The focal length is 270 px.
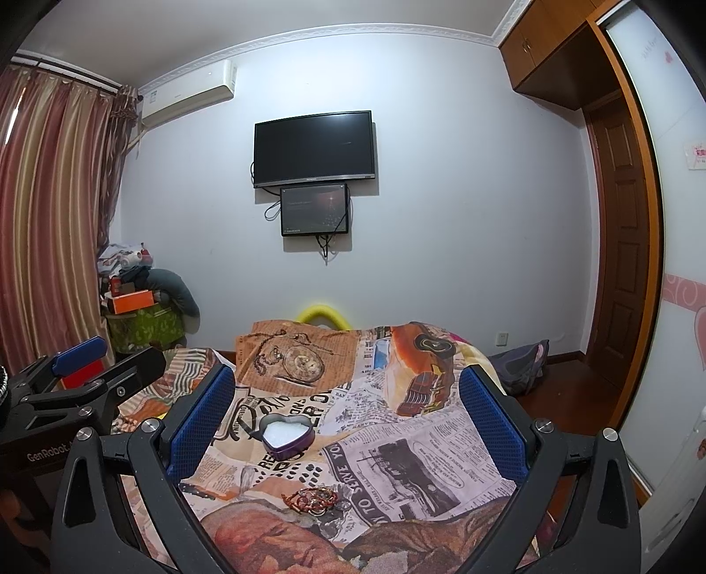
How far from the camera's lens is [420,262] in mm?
1568

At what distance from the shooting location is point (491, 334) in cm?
161.3

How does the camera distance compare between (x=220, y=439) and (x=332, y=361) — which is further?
(x=332, y=361)

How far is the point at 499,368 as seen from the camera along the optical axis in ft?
4.610

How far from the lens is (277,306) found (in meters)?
1.699

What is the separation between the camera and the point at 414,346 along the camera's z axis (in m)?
0.870

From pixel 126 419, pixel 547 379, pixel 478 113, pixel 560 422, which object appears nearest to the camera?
pixel 126 419

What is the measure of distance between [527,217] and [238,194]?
188.6 cm

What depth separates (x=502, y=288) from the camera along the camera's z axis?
1549 millimetres

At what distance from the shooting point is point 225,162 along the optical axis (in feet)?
5.081

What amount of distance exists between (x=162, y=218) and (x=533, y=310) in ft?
9.005

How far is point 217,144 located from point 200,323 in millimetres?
1274

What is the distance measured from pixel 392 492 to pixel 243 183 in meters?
1.749

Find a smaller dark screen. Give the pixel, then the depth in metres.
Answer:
[314, 210], 1.491 metres

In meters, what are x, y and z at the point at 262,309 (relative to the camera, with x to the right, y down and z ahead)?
(-0.524, 0.114, 1.711)

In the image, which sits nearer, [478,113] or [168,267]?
[478,113]

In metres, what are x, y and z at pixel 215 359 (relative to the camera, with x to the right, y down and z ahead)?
(-0.574, 0.299, 1.097)

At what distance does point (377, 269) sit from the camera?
5.248 feet

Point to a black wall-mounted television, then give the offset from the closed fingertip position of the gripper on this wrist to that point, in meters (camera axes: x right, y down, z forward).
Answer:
[314,148], offset (-0.169, -0.871, 1.294)
